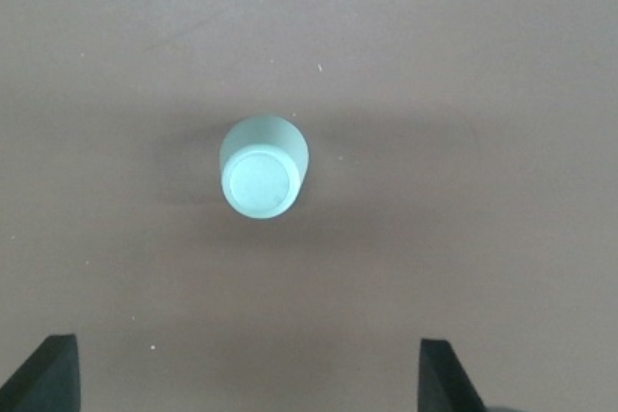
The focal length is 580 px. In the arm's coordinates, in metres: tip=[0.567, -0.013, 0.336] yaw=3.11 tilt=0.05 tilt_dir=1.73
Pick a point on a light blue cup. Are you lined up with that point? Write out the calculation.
Light blue cup: pixel (264, 154)
Going straight down, the gripper lands at: (271, 167)
Gap right in the image: about -0.004 m
Gap up in the image: about 0.010 m
Image right, in the arm's axes = (cos(yaw), sin(yaw)) = (cos(3.11), sin(3.11)) = (-1.000, 0.032)
Image up, in the arm's axes = (-sin(yaw), cos(yaw)) = (-0.032, -1.000)
Move = gap right * image right + gap up * image up = -0.004 * (-1.000, 0.032) + 0.010 * (-0.032, -1.000) = (0.004, -0.010) m
Goal = tip + move = (0.567, -0.013) + (0.004, -0.010) = (0.571, -0.023) m
Length of the move = sqrt(0.004^2 + (-0.010)^2) = 0.011 m
Lined up (within 0.02 m)? 0.011 < 0.02, so yes
